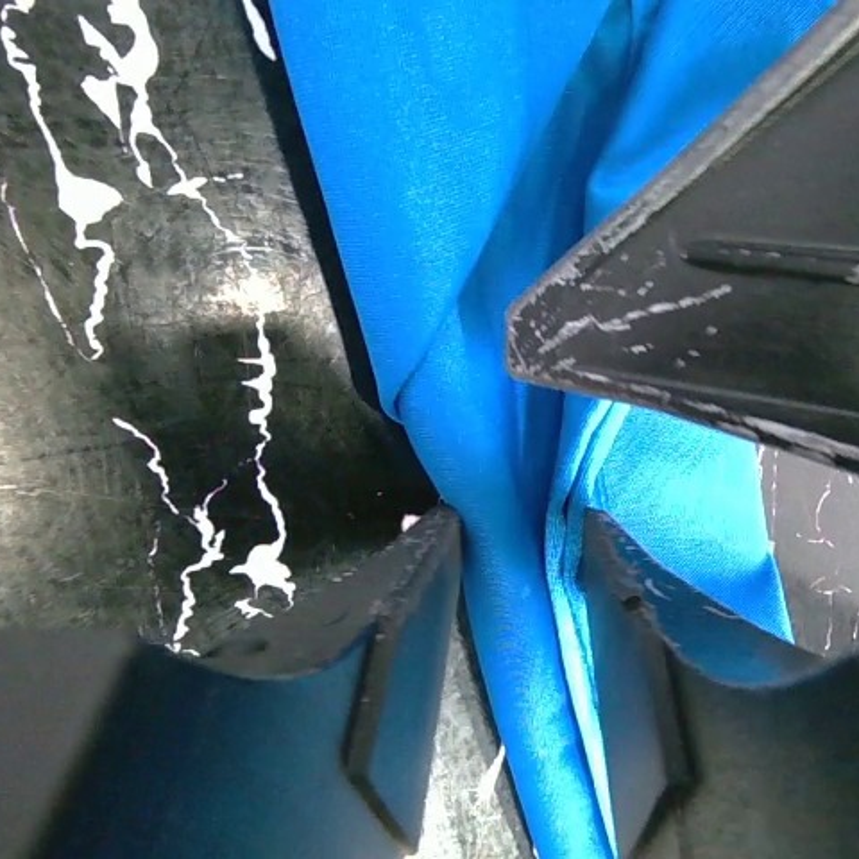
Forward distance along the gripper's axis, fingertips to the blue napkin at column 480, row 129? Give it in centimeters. Along the gripper's pointing direction, the blue napkin at column 480, row 129 lies ahead of the fingertips by 3.9cm.
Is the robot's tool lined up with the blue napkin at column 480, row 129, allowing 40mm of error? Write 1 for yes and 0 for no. 0
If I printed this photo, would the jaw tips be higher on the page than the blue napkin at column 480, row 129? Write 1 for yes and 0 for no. 0.
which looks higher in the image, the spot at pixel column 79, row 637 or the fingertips In the image, the fingertips appear higher than the spot at pixel column 79, row 637.
